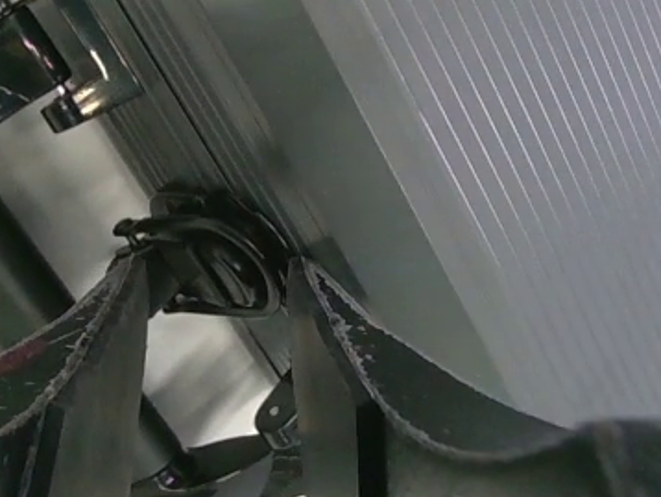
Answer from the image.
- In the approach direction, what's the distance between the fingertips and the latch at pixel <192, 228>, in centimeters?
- 1.2 centimeters along the approach axis.
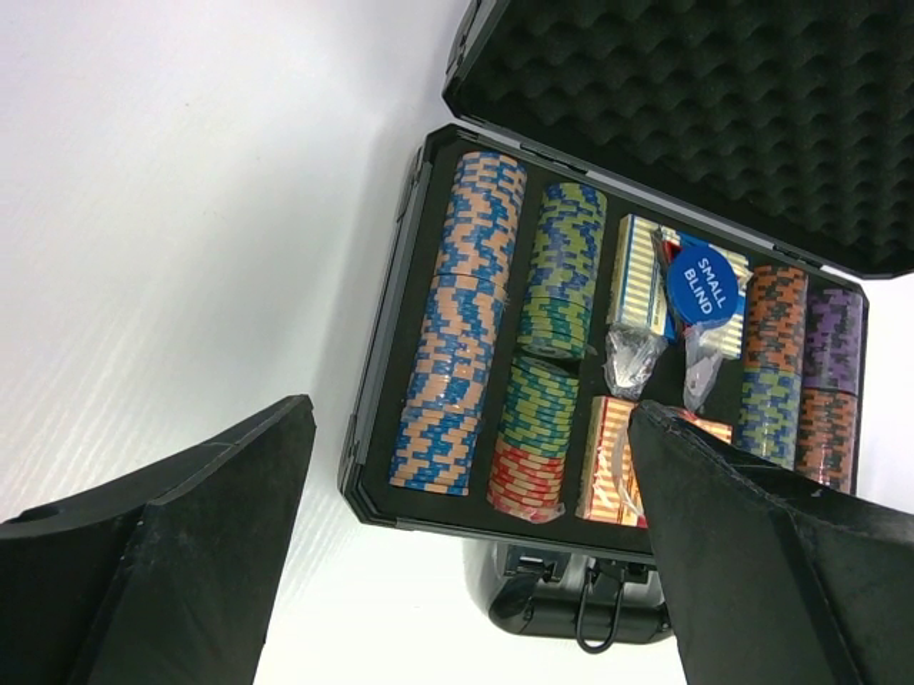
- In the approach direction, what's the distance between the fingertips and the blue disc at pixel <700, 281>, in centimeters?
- 14.8 centimeters along the approach axis.
